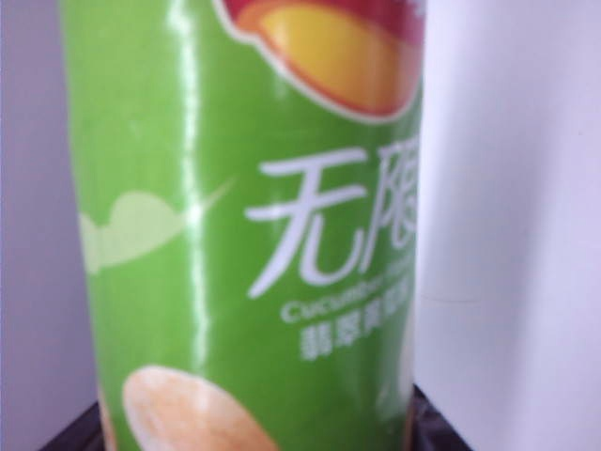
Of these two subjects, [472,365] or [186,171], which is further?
[472,365]

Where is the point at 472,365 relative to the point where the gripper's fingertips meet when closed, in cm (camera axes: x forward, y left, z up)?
(19.3, -11.9, -5.6)

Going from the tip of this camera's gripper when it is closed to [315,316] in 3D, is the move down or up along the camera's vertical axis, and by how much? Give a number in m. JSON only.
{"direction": "up", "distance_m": 0.024}

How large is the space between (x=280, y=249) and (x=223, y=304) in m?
0.012

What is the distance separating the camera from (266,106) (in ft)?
0.203

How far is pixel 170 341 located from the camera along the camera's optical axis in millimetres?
66

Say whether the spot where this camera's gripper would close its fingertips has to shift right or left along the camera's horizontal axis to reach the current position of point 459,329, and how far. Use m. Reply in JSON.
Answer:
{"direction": "right", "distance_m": 0.114}

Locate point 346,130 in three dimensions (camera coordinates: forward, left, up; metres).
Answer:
(0.066, -0.006, 0.015)

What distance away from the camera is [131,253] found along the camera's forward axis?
0.066 metres

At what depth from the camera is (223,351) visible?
6.5 centimetres

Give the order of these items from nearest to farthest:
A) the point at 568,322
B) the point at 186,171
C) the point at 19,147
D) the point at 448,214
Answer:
the point at 186,171
the point at 568,322
the point at 448,214
the point at 19,147

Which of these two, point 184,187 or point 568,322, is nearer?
point 184,187

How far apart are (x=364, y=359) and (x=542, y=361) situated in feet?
0.804

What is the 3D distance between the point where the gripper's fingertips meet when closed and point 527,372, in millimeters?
235

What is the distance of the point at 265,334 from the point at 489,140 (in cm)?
30.3

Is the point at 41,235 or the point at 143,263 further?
the point at 41,235

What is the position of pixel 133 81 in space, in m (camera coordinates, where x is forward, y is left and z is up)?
(0.063, 0.026, 0.022)

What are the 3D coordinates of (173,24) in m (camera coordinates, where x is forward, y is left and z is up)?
(0.061, 0.019, 0.029)

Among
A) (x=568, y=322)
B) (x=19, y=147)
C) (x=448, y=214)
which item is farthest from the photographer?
(x=19, y=147)

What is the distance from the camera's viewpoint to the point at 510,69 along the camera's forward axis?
326 millimetres

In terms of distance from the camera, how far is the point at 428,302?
0.314m

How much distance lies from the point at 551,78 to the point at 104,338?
0.339 metres

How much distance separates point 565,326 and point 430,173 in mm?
142

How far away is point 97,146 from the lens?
0.066 metres

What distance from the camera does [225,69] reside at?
6.0cm

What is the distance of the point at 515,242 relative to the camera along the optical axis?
0.293 meters

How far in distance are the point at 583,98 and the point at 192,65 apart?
12.42 inches
